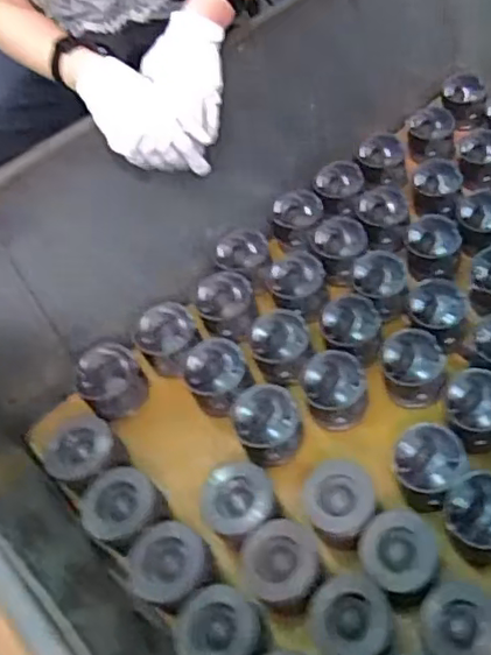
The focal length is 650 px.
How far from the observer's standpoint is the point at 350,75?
1.145 m

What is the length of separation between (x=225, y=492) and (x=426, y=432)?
264 mm

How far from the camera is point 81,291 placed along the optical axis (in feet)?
3.285

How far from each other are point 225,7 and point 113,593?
741 millimetres

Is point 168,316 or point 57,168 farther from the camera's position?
point 168,316

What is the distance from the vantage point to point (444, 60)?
3.865ft

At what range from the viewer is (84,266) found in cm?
98.0

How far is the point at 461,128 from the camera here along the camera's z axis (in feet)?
3.878

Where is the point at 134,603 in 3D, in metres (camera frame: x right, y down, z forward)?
(-0.121, 0.318, 0.851)

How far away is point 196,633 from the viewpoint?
78.0 cm

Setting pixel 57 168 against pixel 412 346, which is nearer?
pixel 57 168

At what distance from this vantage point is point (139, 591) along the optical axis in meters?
0.824

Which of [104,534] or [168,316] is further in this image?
[168,316]

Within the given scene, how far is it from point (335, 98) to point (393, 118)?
15.5cm

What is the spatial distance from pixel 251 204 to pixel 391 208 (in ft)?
0.789

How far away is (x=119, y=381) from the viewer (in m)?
0.978

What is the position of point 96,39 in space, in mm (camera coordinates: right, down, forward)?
(-196, -393, 881)

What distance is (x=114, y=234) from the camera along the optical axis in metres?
0.984

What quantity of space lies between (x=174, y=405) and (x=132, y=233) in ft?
0.997

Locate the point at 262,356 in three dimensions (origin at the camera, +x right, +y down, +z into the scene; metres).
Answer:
(0.032, 0.036, 0.990)

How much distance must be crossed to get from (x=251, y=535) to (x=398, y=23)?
0.899 meters
